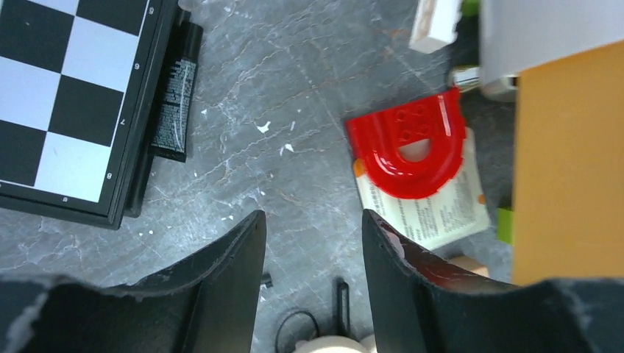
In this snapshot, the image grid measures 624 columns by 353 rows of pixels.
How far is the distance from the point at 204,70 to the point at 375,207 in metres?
0.17

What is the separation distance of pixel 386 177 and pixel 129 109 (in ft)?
0.62

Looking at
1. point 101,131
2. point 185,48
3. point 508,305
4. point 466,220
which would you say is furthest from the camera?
point 466,220

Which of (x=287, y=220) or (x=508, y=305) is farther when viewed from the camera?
(x=287, y=220)

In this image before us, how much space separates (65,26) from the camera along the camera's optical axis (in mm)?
186

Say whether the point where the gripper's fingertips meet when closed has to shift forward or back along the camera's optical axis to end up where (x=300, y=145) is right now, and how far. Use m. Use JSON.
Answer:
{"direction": "forward", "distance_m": 0.109}

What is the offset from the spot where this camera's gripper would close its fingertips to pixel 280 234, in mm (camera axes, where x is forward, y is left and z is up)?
(113, 28, -28)

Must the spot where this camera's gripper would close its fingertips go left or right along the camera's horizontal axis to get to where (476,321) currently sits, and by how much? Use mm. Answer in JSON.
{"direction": "right", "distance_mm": 26}

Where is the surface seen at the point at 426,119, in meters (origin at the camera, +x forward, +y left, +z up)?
(0.259, -0.089, 0.047)

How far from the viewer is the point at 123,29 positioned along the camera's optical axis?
192 mm

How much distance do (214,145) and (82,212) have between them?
0.10 meters

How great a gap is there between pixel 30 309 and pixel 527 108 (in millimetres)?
208

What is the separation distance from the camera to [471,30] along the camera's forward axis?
0.906 feet

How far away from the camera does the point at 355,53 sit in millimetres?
259

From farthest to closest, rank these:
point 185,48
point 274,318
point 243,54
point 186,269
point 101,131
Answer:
1. point 274,318
2. point 243,54
3. point 185,48
4. point 101,131
5. point 186,269

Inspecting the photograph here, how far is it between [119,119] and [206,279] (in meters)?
0.17

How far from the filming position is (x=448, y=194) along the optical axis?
284mm

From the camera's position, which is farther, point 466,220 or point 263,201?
point 466,220

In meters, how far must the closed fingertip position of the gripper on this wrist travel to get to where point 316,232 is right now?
0.12

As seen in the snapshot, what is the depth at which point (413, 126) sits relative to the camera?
256 mm

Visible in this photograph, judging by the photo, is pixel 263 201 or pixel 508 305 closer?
pixel 508 305

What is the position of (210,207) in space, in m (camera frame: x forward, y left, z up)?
(0.249, 0.084, -0.024)

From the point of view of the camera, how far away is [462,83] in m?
0.26

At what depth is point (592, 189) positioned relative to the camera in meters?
0.14

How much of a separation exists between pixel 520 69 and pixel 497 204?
16.7cm

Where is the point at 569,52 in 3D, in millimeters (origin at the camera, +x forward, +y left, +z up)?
(139, -112, 55)

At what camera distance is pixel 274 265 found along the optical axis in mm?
264
